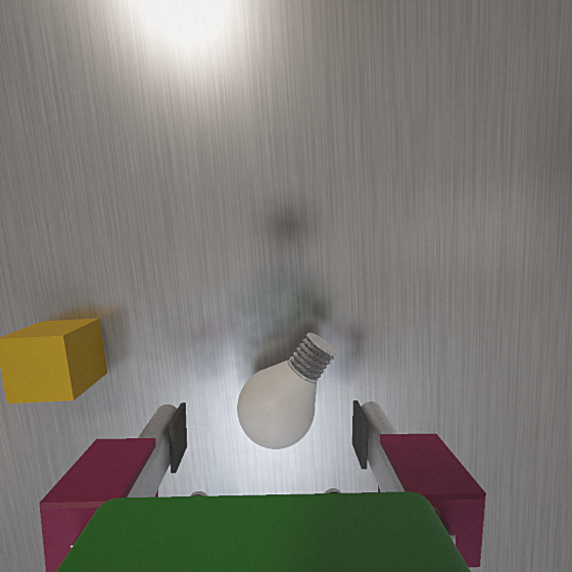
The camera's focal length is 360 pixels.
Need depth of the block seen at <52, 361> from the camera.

I'd estimate 15.6 centimetres.

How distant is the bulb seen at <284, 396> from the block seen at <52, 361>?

That's roughly 10.3 centimetres.

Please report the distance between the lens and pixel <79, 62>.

Around 16.4 centimetres.

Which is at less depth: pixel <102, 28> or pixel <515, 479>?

Pixel <102, 28> is closest.

